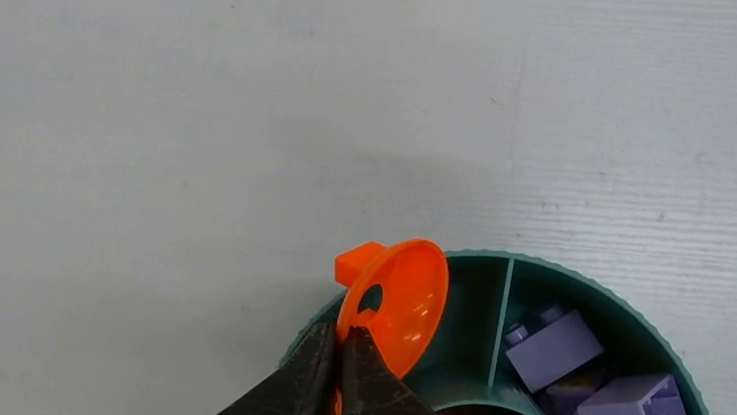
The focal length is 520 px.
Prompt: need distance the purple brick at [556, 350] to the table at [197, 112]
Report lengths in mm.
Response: ~223 mm

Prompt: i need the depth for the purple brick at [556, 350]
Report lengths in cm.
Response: 18.7 cm, roughly.

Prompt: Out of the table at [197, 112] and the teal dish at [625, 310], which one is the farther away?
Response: The table, it's more distant.

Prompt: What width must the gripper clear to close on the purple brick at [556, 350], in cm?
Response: It's about 3.0 cm across.

